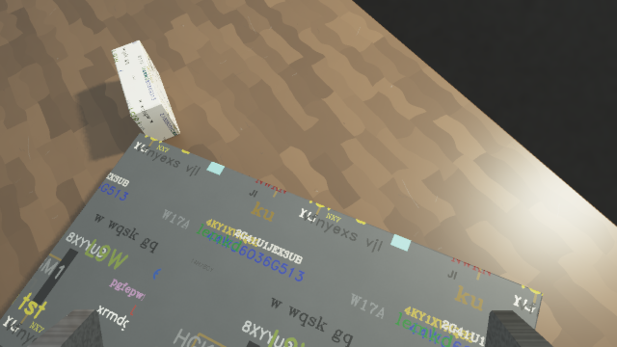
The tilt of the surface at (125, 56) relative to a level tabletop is 0 degrees.
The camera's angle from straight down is 28 degrees.
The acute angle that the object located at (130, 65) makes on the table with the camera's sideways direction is 66 degrees.
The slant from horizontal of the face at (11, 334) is 0 degrees.
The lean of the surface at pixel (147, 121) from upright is 0 degrees.
